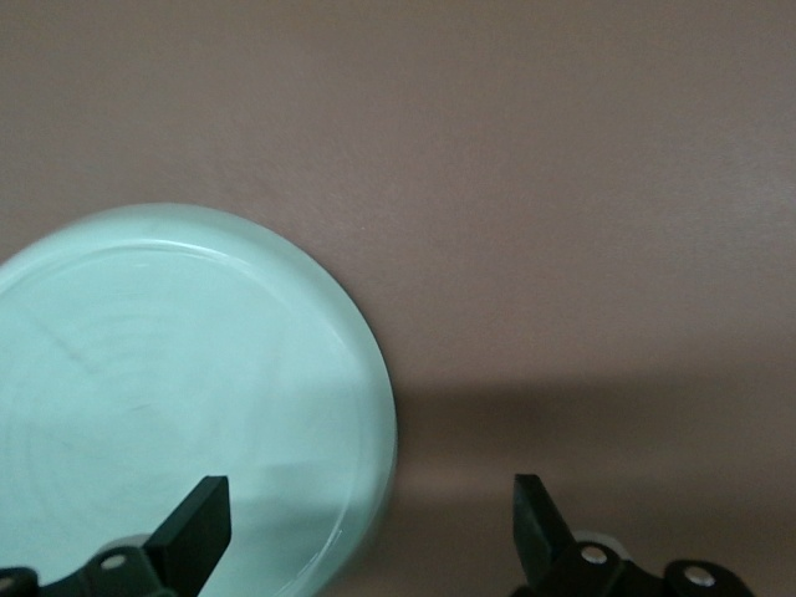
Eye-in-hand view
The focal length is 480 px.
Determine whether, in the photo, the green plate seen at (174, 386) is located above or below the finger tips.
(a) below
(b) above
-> b
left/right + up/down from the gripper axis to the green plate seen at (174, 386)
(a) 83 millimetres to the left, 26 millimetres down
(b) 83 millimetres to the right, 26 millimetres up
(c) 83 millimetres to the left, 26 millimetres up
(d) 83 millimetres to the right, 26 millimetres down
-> c
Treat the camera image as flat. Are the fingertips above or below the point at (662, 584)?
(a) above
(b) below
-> a
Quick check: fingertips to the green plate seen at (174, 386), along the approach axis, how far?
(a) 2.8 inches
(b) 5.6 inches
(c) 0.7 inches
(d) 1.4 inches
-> d
